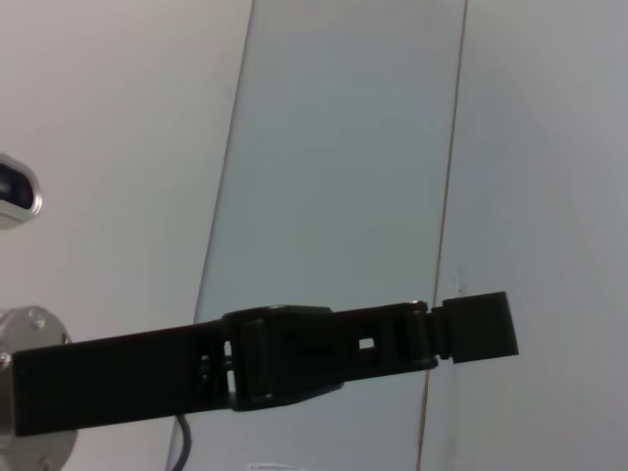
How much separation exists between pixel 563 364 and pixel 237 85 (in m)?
0.614

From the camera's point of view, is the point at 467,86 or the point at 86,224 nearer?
the point at 467,86

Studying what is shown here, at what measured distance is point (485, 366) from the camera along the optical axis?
1.681ft

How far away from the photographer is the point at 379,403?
579 mm

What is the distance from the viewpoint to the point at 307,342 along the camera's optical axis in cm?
15.2

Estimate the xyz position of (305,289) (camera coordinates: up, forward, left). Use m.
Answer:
(-0.061, 0.687, 0.017)

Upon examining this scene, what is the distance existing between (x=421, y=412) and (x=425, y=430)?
0.050 feet

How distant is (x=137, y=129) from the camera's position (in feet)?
2.510

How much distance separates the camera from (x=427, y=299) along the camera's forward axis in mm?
567

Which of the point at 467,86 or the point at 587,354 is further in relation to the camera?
the point at 467,86

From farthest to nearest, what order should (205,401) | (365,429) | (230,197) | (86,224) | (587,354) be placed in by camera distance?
(230,197), (86,224), (365,429), (587,354), (205,401)

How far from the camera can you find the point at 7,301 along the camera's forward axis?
0.655 meters

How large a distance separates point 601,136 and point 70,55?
579 mm

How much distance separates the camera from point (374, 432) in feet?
1.886

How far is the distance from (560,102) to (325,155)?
11.12 inches

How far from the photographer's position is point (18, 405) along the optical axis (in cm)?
16.5

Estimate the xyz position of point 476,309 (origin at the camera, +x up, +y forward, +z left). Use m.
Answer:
(-0.020, 0.162, -0.042)

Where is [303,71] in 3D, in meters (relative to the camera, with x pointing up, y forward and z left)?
(0.220, 0.788, 0.023)

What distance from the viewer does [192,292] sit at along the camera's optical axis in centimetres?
82.2

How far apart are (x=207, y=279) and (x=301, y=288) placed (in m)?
0.190

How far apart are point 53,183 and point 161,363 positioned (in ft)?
1.965

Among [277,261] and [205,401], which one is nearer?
[205,401]

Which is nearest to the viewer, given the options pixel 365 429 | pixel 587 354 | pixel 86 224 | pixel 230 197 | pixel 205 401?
pixel 205 401
